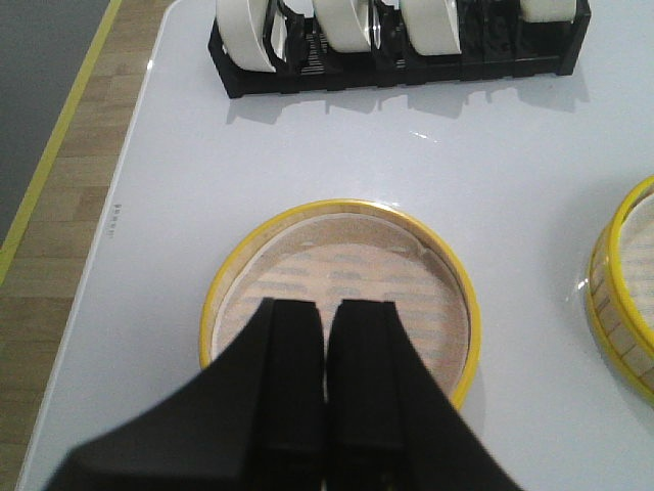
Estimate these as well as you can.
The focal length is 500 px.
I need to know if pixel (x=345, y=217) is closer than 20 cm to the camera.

No.

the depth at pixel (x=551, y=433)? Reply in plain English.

Somewhere near 38.4 cm.

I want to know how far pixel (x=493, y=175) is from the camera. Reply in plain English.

I'd estimate 50.9 cm.

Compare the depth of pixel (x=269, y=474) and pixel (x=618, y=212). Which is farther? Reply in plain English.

Pixel (x=618, y=212), I'd say.

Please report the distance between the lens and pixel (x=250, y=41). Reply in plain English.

55.8 cm from the camera.

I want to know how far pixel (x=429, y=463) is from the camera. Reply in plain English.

I'd estimate 6.8 cm.

